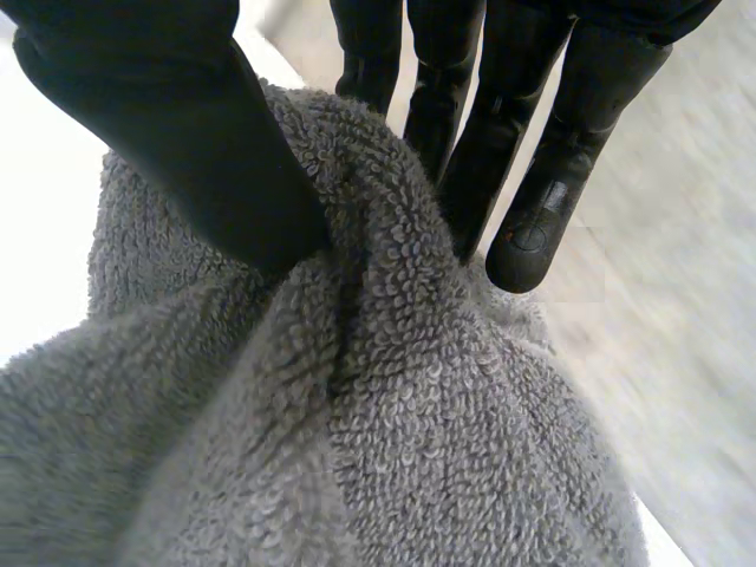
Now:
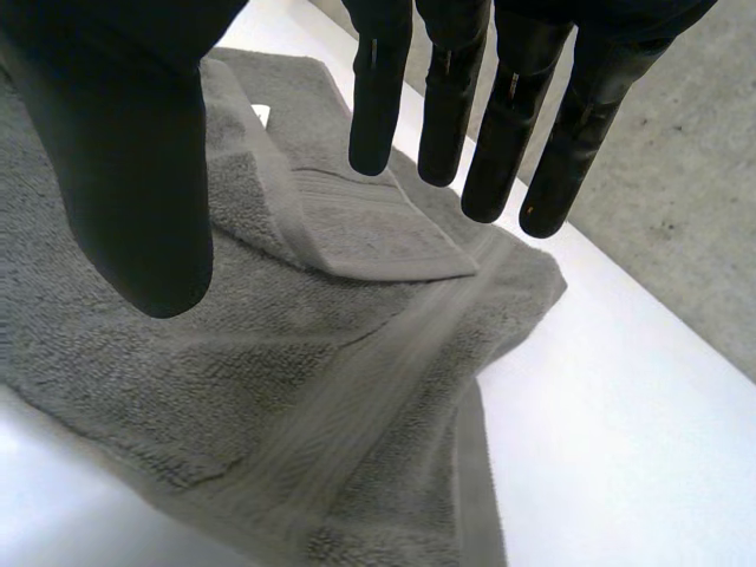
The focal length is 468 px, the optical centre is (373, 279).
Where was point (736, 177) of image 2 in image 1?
[644, 300]
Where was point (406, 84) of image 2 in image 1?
hidden
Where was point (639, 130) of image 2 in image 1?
[565, 238]
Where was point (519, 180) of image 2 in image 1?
hidden
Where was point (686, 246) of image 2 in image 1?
[595, 356]
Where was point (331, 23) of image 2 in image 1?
[289, 70]
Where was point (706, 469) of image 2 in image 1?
out of view
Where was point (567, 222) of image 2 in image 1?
hidden
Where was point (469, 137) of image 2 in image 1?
hidden
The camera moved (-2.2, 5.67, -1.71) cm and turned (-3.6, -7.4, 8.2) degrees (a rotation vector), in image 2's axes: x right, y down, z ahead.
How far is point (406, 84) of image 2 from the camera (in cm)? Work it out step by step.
Match in image 1: hidden, so can't triangulate
Depth ≈ 78.1 cm
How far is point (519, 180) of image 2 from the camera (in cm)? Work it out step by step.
Match in image 1: hidden, so can't triangulate
Depth ≈ 68.4 cm
